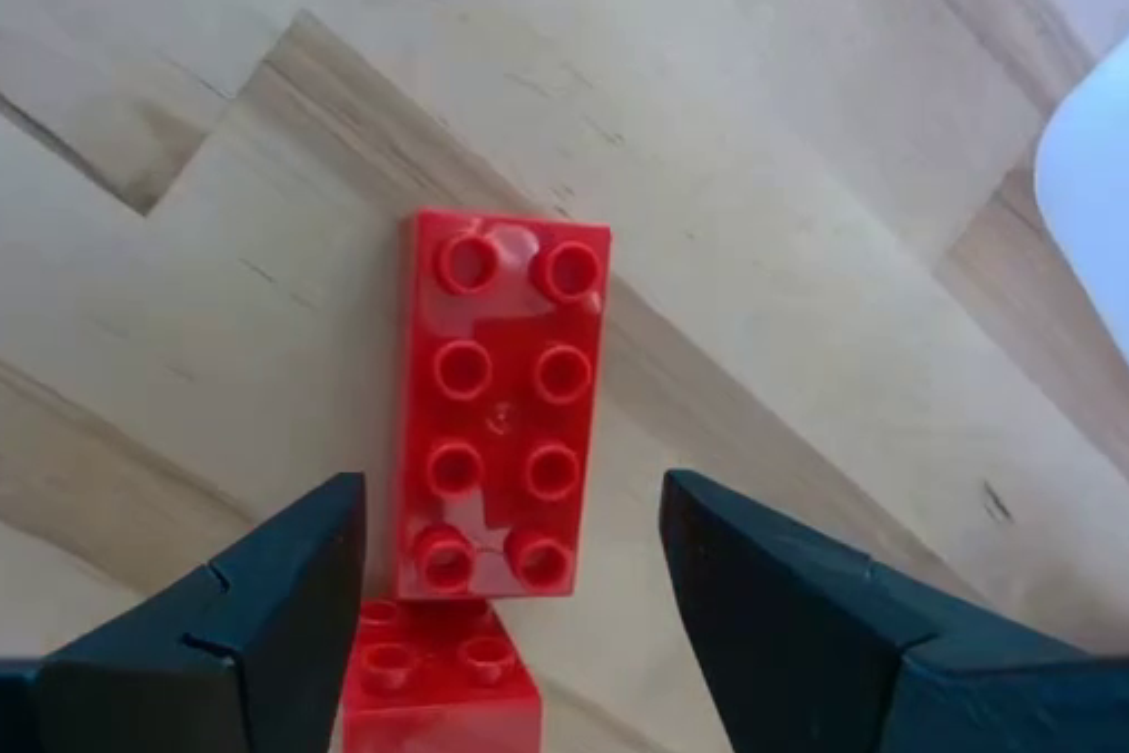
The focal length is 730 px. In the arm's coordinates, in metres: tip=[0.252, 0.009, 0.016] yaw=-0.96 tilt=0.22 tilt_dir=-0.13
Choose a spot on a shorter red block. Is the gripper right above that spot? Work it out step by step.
Shorter red block: at (442, 705)
Going straight down, the gripper lands at: (519, 487)
Error right in the image ≈ -0.014 m
Error up in the image ≈ -0.030 m
Image right, in the arm's axes = (cos(yaw), sin(yaw)) = (cos(-0.96), sin(-0.96)) = (0.574, -0.819)
Image up, in the arm's axes = (-sin(yaw), cos(yaw)) = (0.819, 0.574)
Move = error right * image right + error up * image up = -0.014 * (0.574, -0.819) + (-0.030) * (0.819, 0.574) = (-0.033, -0.006) m
Target = tip + move = (0.252, 0.009) + (-0.033, -0.006) = (0.219, 0.003) m
Distance to move = sqrt((-0.033)^2 + (-0.006)^2) = 0.034 m
Lined up (within 0.02 m)? 0.034 >= 0.02, so no
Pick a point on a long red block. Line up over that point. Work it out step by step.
Long red block: at (502, 404)
Going straight down, the gripper lands at: (519, 487)
Error right in the image ≈ -0.002 m
Error up in the image ≈ 0.014 m
Image right, in the arm's axes = (cos(yaw), sin(yaw)) = (cos(-0.96), sin(-0.96)) = (0.574, -0.819)
Image up, in the arm's axes = (-sin(yaw), cos(yaw)) = (0.819, 0.574)
Move = error right * image right + error up * image up = -0.002 * (0.574, -0.819) + 0.014 * (0.819, 0.574) = (0.010, 0.010) m
Target = tip + move = (0.252, 0.009) + (0.010, 0.010) = (0.262, 0.019) m
Distance to move = sqrt(0.010^2 + 0.010^2) = 0.014 m
Lined up before moving (within 0.02 m)? 0.014 < 0.02, so yes
